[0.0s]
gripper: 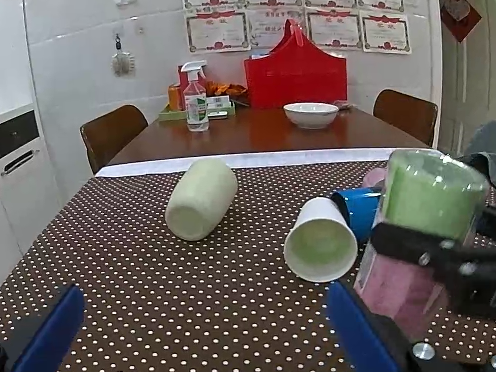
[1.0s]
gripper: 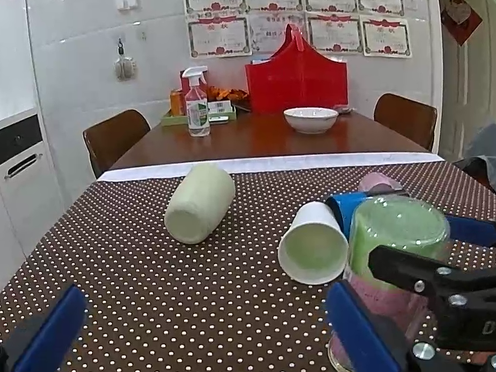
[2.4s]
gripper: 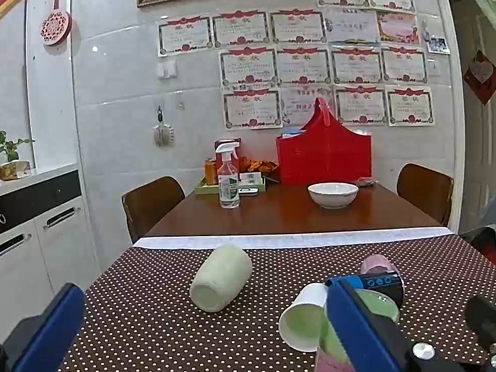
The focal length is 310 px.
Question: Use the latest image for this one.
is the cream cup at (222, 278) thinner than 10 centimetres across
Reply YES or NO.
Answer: YES

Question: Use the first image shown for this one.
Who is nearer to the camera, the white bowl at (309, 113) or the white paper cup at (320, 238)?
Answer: white paper cup

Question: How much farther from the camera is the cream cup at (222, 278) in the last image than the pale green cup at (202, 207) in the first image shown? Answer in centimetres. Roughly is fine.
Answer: 9

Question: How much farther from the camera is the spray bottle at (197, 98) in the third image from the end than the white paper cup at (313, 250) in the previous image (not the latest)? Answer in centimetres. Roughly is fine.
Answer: 59

